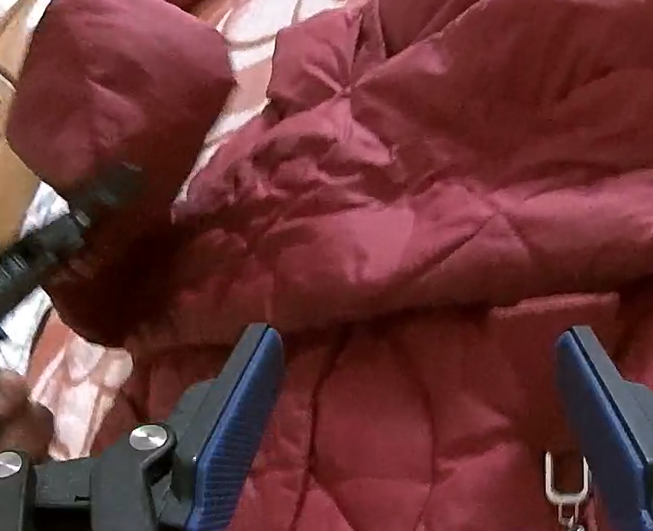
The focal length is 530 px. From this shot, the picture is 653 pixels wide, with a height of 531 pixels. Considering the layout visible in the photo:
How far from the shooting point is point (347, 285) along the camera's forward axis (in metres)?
0.236

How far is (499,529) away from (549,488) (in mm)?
23

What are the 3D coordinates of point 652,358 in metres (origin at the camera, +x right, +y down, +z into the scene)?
(0.105, 0.034, 0.148)

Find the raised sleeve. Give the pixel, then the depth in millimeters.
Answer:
(121, 88), 247 millimeters

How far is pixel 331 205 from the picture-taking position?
27.8 centimetres

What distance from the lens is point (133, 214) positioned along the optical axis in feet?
0.938

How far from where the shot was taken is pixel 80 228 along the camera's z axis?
222 millimetres

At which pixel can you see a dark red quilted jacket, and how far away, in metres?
(489, 191), 0.222 metres

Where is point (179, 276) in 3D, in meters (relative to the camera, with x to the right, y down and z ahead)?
(-0.099, 0.009, 0.346)

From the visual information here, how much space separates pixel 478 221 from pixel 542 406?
80mm

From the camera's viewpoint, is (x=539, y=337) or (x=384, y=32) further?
(x=384, y=32)

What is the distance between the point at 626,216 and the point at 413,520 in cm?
13.8

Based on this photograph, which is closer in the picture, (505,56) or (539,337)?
(539,337)

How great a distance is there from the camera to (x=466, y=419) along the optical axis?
0.626 feet

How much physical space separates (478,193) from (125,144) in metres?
0.175

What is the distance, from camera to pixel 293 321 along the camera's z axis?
268mm

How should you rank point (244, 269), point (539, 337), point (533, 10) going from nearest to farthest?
point (539, 337)
point (533, 10)
point (244, 269)

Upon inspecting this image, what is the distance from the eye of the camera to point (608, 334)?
0.500ft

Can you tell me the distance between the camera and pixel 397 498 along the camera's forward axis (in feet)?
0.633
